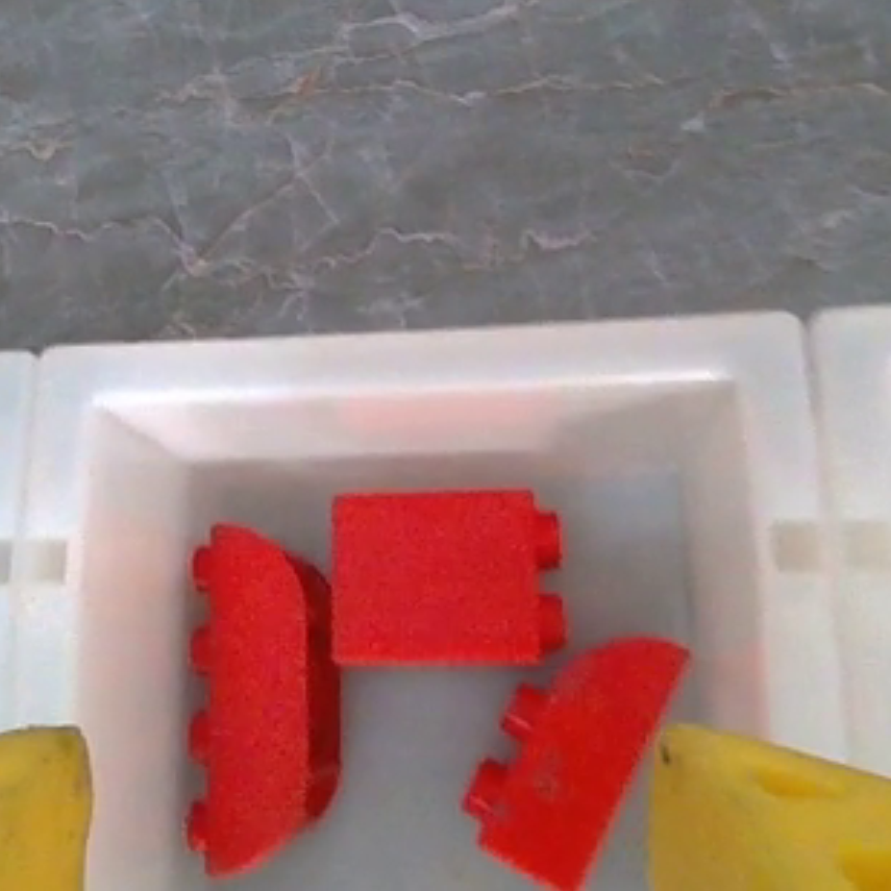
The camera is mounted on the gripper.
> Which word wrongly describes where the red studded plastic brick at (269, 725) is relative to the red lego at (543, 805), right or left?
right
> Should a gripper that must stay clear of the red lego at (543, 805) avoid moving right from the red studded plastic brick at (269, 725), as seen by the camera?
yes
